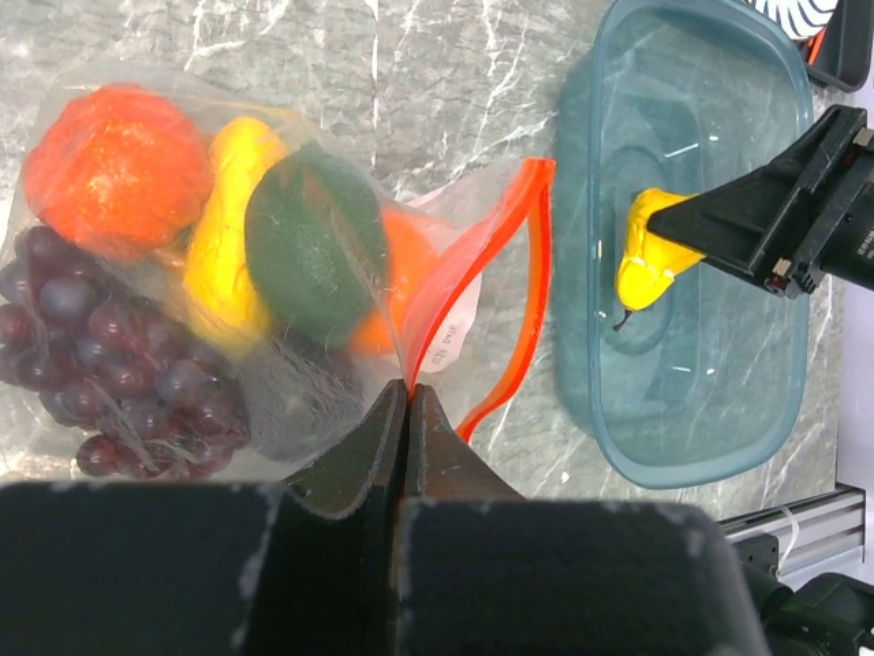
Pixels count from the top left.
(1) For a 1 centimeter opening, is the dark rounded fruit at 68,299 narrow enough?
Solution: no
